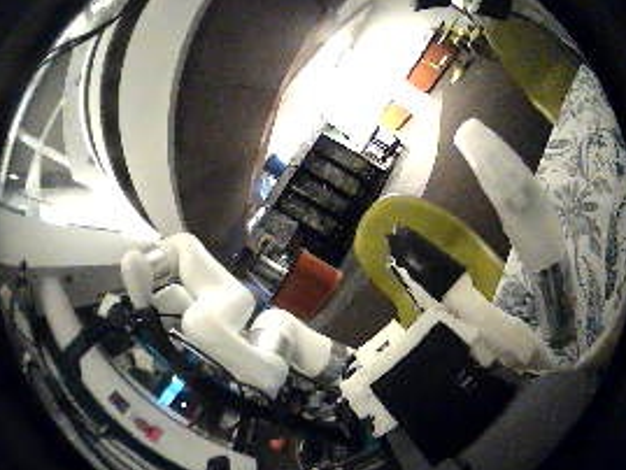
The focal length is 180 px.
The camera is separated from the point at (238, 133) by 212.8 cm.
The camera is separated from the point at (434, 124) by 252.2 cm.
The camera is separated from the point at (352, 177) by 363.7 cm.
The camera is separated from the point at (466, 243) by 58.4 cm.
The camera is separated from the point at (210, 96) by 125.7 cm.
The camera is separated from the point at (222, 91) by 134.0 cm.
